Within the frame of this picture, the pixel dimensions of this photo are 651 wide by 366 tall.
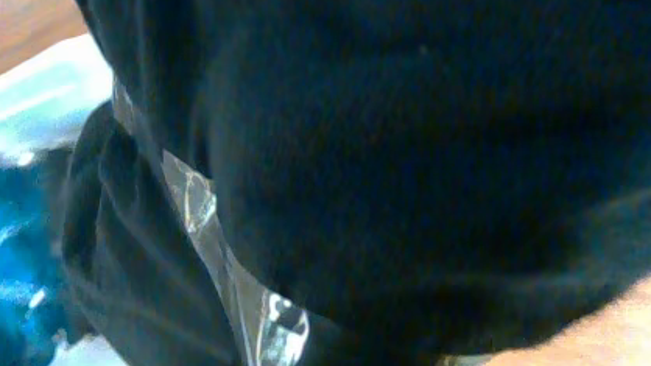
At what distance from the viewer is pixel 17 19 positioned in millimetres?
596

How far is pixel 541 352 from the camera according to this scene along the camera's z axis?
1.110ft

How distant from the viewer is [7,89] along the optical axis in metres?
0.400

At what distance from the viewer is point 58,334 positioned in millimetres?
492

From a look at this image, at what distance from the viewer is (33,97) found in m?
0.410

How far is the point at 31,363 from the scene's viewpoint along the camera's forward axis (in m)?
0.491

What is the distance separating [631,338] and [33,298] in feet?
1.652

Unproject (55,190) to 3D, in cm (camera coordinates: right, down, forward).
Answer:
(-26.7, 0.8, 48.6)

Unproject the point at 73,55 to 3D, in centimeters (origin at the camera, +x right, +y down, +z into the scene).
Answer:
(-18.9, -9.6, 36.5)

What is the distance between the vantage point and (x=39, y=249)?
1.584 ft

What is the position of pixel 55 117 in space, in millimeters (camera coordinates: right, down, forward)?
(-243, -59, 439)

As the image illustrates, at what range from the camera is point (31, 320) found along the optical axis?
1.608 feet

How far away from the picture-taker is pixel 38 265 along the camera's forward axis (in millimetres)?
482

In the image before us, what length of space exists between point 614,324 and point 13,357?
529 millimetres
